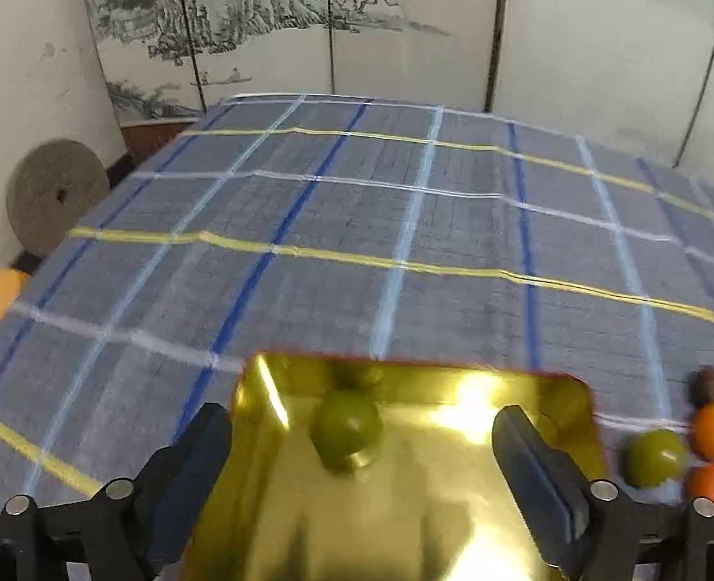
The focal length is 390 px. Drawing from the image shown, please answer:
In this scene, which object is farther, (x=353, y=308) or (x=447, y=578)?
(x=353, y=308)

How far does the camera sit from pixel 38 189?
1034 millimetres

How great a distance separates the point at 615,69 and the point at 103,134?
178.0 cm

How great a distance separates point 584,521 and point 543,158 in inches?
17.89

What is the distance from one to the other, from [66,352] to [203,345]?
12.4cm

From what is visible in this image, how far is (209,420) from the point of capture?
3.83 inches

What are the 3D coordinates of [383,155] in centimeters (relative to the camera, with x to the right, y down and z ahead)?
(2.8, -14.7, 41.3)

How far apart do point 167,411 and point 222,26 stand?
1202 millimetres

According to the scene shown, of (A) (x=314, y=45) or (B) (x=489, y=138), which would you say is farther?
(A) (x=314, y=45)

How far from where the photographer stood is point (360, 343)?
25.1 cm

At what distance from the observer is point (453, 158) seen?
0.41m

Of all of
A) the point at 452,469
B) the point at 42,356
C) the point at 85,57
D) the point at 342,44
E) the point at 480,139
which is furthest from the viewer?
the point at 85,57

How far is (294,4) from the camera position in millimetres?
878

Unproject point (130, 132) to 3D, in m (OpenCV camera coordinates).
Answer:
(-0.966, -0.678, 1.378)

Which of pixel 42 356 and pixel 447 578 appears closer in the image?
pixel 447 578

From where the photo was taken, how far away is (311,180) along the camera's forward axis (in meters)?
0.38

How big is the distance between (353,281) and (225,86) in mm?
1165

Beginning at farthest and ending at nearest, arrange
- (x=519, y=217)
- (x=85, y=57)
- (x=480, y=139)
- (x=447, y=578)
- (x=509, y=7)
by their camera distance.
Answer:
(x=85, y=57), (x=509, y=7), (x=480, y=139), (x=519, y=217), (x=447, y=578)

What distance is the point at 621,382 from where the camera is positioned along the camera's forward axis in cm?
22.0

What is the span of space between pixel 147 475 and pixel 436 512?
0.15 m

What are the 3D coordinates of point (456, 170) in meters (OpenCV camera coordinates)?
(0.105, -0.127, 0.393)

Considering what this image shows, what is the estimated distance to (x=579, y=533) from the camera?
0.199 ft

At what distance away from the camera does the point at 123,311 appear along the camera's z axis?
271mm
